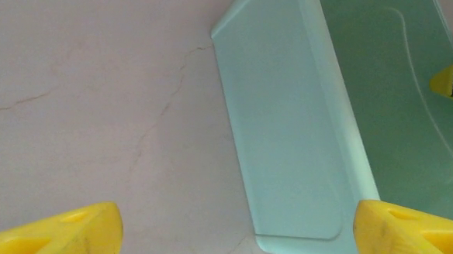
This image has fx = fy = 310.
Relative to my fingertips, how far to the side is the smooth mint-green rectangular plastic bin seen at (357,69)? -> right: 19.1 cm
How far forward, along the gripper's axis, is the smooth mint-green rectangular plastic bin seen at (357,69) from the tips of the jaws? -> 38.4 cm
